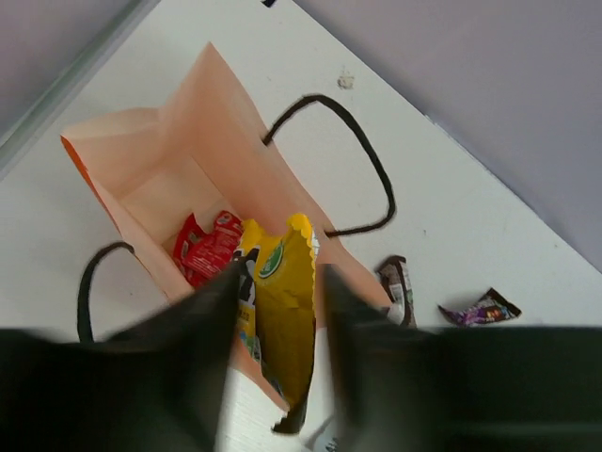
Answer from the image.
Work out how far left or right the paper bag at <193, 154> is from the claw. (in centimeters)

12.4 cm to the left, more or less.

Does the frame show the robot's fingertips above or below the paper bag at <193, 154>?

The robot's fingertips appear below the paper bag at <193, 154> in the frame.

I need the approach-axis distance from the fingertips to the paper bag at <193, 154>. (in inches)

11.2 in more.

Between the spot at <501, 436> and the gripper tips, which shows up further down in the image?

In the image, the spot at <501, 436> appears further down.

